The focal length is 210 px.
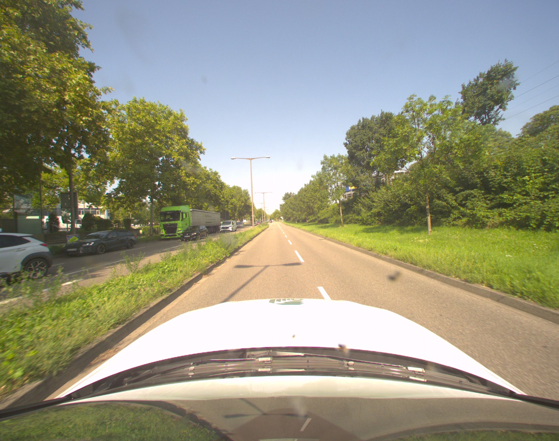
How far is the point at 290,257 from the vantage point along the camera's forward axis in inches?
347

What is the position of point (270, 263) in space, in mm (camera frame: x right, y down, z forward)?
(-494, 1617, 7819)

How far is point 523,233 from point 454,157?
3980 mm

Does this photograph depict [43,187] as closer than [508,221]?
No

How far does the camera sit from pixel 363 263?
725cm

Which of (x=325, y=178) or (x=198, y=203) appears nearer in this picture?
(x=325, y=178)

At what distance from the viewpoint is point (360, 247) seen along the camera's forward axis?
10.4 m

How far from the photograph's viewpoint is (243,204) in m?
74.9

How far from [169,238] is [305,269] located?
20.5 metres

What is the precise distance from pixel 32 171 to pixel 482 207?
26.3m

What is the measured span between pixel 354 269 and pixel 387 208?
1535 cm

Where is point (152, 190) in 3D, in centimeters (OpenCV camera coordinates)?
(-1536, -329, 2448)

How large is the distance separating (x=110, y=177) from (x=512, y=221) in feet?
111

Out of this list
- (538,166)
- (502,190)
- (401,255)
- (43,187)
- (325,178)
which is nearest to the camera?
(401,255)

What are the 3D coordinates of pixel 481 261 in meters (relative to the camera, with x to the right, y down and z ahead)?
(4.61, 0.97, 4.87)

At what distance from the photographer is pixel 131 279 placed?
15.4 ft

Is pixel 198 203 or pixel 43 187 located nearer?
pixel 43 187

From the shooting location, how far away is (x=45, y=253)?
6.60 meters

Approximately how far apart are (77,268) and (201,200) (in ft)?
101

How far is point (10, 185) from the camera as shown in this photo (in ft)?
43.2

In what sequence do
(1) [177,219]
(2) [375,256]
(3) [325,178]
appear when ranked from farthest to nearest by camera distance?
1. (3) [325,178]
2. (1) [177,219]
3. (2) [375,256]

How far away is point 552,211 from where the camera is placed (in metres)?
7.92

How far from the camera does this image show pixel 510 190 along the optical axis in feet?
35.9
